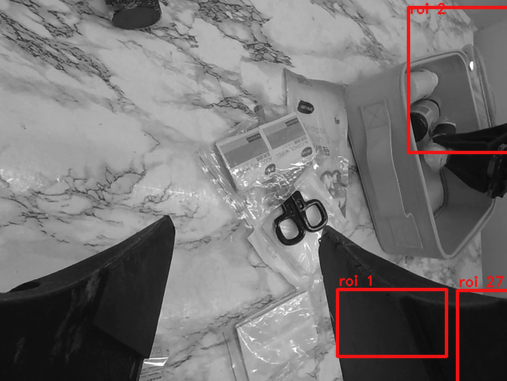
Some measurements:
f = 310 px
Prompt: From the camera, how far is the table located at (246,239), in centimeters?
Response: The table located at (246,239) appears at a camera distance of 31 cm.

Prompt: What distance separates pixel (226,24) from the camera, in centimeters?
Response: Seen from the camera, pixel (226,24) lies at a depth of 31 cm.

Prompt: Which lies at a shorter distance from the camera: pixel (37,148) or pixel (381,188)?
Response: Looking at pixel (37,148) and pixel (381,188), the camera sits closer to pixel (37,148).

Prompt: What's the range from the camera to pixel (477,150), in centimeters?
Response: Measured from the camera, pixel (477,150) is 40 cm away.

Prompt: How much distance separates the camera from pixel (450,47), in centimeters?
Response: The depth of pixel (450,47) is 63 cm.

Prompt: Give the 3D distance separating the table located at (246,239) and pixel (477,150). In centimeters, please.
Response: Taking depth into account, the table located at (246,239) and pixel (477,150) are 33 cm apart.

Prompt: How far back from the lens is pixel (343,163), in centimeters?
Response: The depth of pixel (343,163) is 38 cm.

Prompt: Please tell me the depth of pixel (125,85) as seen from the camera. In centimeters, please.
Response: Pixel (125,85) sits 25 cm from the camera.

